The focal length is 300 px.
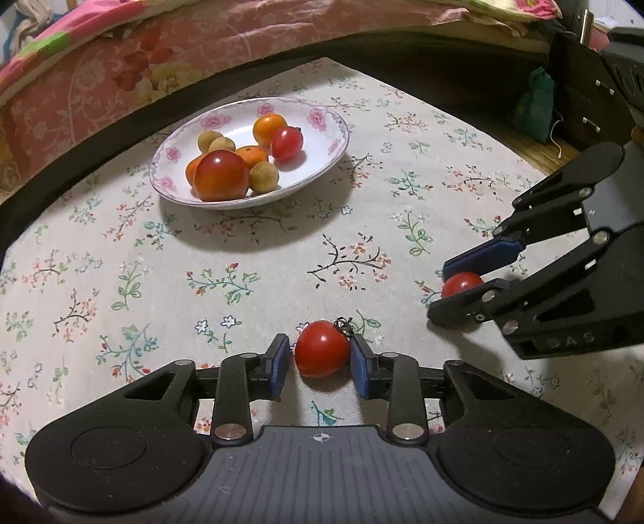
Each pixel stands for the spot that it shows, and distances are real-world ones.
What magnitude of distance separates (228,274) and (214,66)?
0.286 meters

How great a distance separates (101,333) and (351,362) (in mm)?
173

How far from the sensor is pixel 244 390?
0.084 meters

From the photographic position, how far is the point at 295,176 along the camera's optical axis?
0.250 m

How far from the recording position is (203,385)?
9.4 centimetres

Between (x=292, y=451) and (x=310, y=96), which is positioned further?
(x=310, y=96)

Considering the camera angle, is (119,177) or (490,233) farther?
(119,177)

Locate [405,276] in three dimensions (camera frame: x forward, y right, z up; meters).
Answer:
(0.199, 0.057, -0.002)

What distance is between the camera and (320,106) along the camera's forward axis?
0.276m

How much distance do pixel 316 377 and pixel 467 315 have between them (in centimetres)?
8.7

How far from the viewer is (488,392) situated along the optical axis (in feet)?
0.249

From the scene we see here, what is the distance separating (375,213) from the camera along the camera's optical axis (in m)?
0.233

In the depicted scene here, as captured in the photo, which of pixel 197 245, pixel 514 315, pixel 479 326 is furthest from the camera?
pixel 197 245

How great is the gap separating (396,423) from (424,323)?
0.125 metres

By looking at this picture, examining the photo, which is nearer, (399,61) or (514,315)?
(514,315)

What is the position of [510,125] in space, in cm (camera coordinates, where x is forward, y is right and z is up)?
(93.7, 76.5, 59.9)

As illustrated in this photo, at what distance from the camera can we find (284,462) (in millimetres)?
51

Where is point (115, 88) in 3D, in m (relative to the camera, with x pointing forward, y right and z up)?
(0.241, -0.243, 0.219)

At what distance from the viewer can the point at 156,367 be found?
16.1 centimetres

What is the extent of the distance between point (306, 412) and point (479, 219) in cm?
20.2

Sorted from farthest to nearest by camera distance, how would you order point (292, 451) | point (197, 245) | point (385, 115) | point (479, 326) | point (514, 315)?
point (385, 115) → point (197, 245) → point (479, 326) → point (514, 315) → point (292, 451)

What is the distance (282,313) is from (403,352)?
7.7 cm

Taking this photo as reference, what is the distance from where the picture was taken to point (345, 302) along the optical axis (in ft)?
0.620
